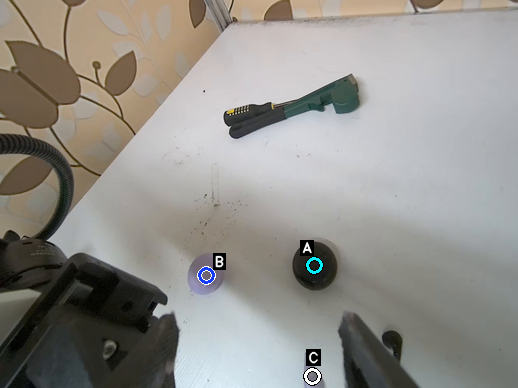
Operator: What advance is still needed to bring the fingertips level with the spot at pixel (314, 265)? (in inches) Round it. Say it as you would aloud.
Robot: Six inches
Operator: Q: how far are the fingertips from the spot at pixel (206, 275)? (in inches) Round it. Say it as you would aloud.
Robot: Ten inches
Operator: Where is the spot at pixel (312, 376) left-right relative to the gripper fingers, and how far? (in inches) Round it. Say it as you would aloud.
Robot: Two inches to the right
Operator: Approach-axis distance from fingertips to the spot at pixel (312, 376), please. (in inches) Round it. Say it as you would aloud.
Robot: Three inches
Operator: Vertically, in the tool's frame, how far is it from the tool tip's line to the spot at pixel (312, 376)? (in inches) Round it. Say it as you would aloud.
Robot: Seven inches down
